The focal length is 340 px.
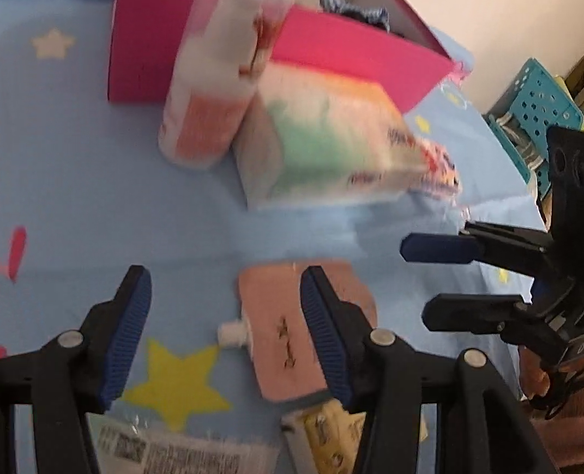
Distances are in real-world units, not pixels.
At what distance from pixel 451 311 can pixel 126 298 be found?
0.432 feet

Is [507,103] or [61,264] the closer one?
[61,264]

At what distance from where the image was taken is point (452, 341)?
22.9 cm

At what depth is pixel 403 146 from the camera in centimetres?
20.9

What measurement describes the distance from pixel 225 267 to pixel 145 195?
60 mm

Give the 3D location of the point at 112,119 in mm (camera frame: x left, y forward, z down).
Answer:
(112, 180, -74)

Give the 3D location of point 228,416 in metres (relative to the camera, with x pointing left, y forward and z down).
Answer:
(0.026, 0.141, 0.086)

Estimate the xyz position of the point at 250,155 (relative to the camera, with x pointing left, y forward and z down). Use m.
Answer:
(0.024, 0.187, -0.047)

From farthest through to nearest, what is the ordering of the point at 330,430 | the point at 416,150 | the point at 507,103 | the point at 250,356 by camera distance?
the point at 507,103 > the point at 416,150 > the point at 250,356 > the point at 330,430

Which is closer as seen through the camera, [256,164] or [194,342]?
[194,342]

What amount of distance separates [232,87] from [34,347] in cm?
15.2

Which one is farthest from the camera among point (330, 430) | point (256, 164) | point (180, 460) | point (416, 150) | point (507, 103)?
point (507, 103)

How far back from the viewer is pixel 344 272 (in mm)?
195

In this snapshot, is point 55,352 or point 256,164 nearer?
point 55,352

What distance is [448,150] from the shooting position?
0.361 m

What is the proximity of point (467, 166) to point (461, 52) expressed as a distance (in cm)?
32.4

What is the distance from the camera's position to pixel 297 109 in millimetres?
171

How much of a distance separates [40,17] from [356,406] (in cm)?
34.6

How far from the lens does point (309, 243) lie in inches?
8.16

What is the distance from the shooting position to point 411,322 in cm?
21.8

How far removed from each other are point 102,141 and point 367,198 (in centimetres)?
17.8

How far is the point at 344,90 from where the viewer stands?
0.672ft

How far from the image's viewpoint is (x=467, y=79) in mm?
640
